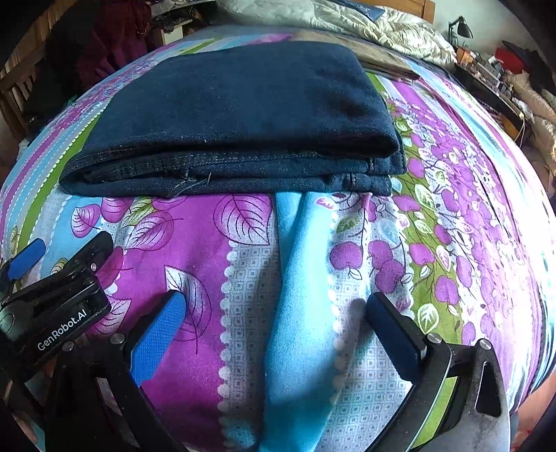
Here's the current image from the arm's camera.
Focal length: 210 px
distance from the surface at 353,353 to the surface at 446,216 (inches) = 5.4
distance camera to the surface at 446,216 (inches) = 5.5
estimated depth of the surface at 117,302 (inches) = 3.9
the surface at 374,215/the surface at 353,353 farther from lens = surface at 374,215
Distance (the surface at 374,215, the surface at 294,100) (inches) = 4.2
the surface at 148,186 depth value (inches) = 5.3
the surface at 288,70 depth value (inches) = 6.8
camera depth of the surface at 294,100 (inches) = 5.7
